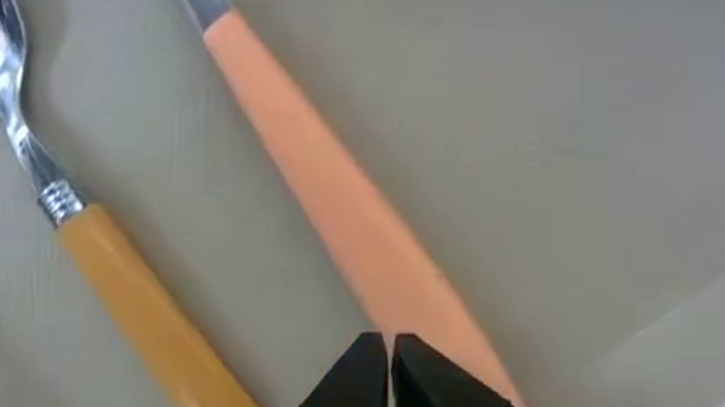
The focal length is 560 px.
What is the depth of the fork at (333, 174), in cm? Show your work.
Real size ≈ 1.6 cm
Opposite edges: (299, 200), (354, 159)
Size in the image = √((354 - 299)² + (200 - 159)²) = 69 px
Depth = focal length × real size / size in the image = 560 × 1.6 / 69 = 13.0 cm
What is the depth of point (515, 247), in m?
0.136
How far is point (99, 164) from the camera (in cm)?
14.9
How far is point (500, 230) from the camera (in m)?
0.135
